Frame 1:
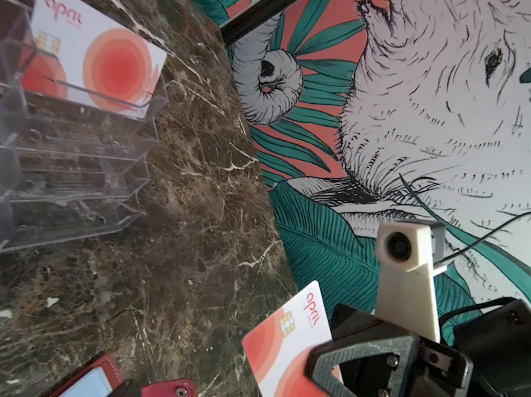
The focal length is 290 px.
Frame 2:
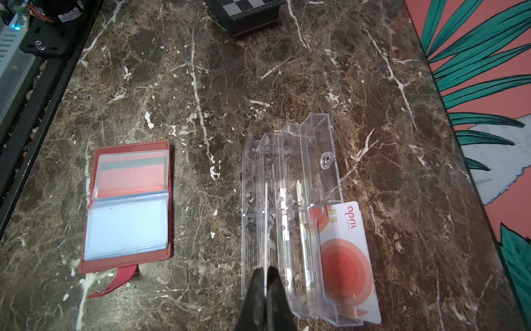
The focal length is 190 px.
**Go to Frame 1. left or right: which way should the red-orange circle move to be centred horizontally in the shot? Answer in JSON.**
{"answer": "right"}

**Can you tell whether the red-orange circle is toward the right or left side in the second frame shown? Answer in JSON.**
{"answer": "right"}

